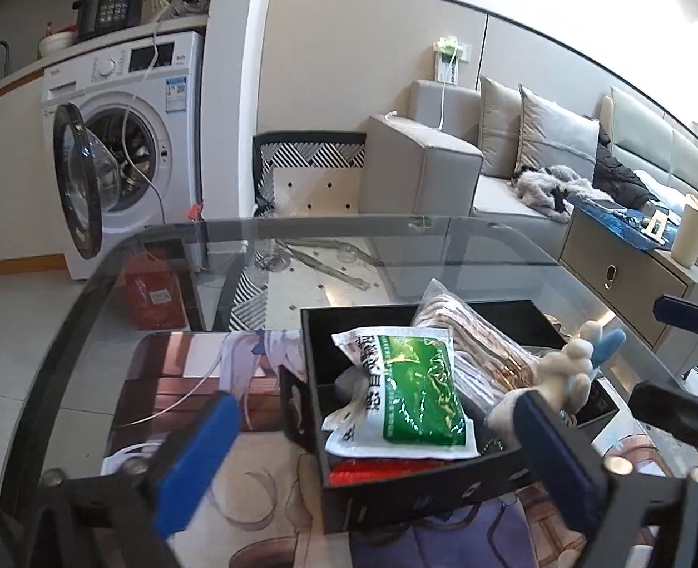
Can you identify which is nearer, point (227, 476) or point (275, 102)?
point (227, 476)

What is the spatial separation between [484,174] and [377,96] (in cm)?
61.2

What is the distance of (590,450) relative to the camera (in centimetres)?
6.5

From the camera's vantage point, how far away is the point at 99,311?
1.005 feet

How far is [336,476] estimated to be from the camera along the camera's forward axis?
5.22 inches

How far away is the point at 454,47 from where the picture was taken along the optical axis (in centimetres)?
124.3

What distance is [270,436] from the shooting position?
0.212 metres

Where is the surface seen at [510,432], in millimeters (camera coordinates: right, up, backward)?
(81, -75, -147)

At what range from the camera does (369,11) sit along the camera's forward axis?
1.189 m

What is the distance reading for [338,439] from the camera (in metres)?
0.144

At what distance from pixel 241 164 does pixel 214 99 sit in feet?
0.843

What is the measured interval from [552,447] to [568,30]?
2.222m

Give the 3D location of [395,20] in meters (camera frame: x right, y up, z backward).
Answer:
(0.184, 1.215, -1.221)

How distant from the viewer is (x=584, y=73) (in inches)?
53.75

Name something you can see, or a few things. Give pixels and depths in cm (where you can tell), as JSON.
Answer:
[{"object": "washing machine", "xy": [126, 147], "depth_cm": 86.8}, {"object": "grey sofa", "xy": [446, 174], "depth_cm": 88.1}, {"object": "pressure cooker", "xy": [109, 5]}, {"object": "glass table", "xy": [323, 254]}]

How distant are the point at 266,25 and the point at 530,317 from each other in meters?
1.581

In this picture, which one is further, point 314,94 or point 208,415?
point 314,94

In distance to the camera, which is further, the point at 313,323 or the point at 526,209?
the point at 526,209
